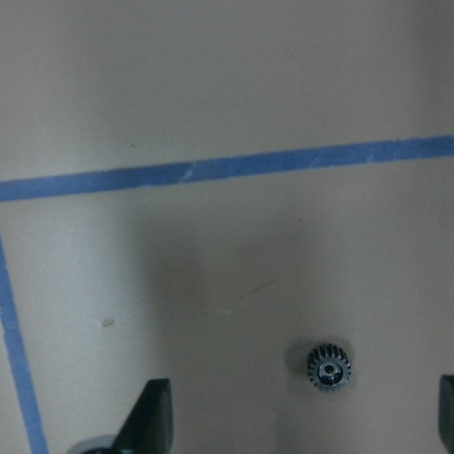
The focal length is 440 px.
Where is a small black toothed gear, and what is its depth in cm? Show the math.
Pixel: (329, 368)
Edges: (327, 344), (331, 390)
Apparent size = sqrt((331 - 327)**2 + (390 - 344)**2) = 46 px
Actual size ~ 2.4 cm
Depth = focal length * actual size / apparent size = 440 * 2.4 / 46 = 23.0 cm
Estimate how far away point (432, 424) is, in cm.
23.6
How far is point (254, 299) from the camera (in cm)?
22.4
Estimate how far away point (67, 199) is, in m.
0.215
